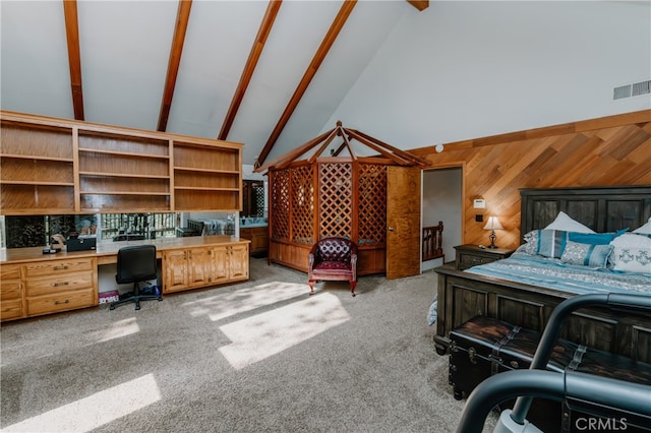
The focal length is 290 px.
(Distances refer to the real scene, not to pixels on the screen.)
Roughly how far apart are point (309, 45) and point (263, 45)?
0.98 metres

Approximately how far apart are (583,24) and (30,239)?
8805 millimetres

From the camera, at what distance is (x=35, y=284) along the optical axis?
130 inches

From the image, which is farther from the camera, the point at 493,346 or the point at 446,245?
the point at 446,245

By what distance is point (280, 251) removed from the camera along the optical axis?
244 inches

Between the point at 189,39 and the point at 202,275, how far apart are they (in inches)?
152

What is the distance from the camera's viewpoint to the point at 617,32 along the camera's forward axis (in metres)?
3.49

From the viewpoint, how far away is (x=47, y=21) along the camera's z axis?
154 inches

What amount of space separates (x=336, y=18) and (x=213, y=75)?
251 cm

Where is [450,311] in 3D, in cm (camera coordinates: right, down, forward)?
(114, 87, 261)

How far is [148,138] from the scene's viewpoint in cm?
443

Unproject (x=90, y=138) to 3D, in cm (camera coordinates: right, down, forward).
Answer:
(-343, -113, 415)

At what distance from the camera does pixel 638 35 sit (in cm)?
337

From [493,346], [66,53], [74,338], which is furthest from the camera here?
[66,53]

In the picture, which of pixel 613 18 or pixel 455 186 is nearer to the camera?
pixel 613 18

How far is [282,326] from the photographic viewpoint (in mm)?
3201

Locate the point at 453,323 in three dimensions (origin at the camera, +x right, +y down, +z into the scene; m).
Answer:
(1.16, 0.98, 2.60)

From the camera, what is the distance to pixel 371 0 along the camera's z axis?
518cm

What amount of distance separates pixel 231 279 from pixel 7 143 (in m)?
3.33

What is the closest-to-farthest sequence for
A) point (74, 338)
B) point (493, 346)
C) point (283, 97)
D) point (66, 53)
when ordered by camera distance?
point (493, 346), point (74, 338), point (66, 53), point (283, 97)

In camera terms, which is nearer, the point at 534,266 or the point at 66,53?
the point at 534,266

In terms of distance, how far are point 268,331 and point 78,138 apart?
12.6ft

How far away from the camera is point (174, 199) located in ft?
15.4
